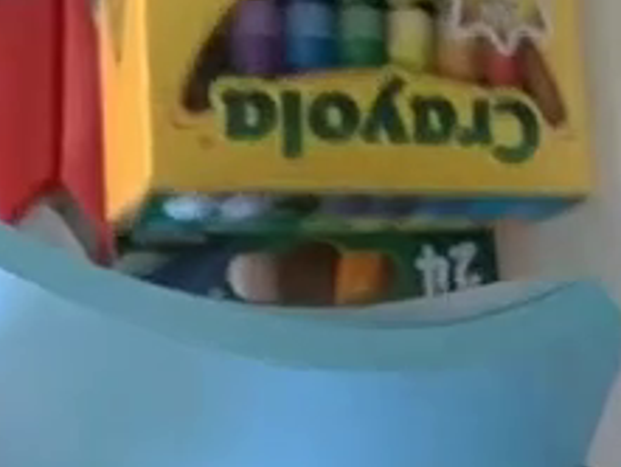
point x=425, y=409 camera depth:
79 millimeters
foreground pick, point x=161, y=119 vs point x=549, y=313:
point x=549, y=313
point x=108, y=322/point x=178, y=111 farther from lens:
point x=178, y=111
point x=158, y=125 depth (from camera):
123 millimeters
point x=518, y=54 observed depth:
144 millimeters
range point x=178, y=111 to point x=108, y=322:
53 millimeters
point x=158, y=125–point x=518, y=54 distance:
56 millimeters
